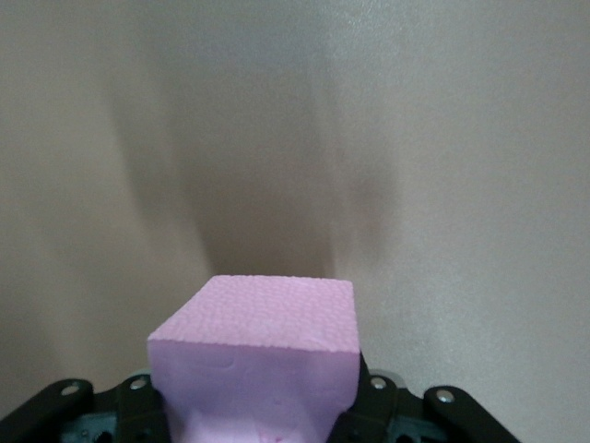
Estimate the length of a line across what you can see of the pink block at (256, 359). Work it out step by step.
Actual size ≈ 5.9 cm
Opposite edges: (149, 359), (359, 359)
Size in pixels = 359 - 149 = 210 px
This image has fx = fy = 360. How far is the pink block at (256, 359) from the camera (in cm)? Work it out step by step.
Depth = focal length × actual size / size in pixels = 360 × 5.9 / 210 = 10.1 cm
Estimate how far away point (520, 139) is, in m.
0.168
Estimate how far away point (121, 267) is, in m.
0.215
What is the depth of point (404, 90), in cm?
17.2
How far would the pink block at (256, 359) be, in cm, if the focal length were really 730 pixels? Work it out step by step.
Depth = focal length × actual size / size in pixels = 730 × 5.9 / 210 = 20.5 cm
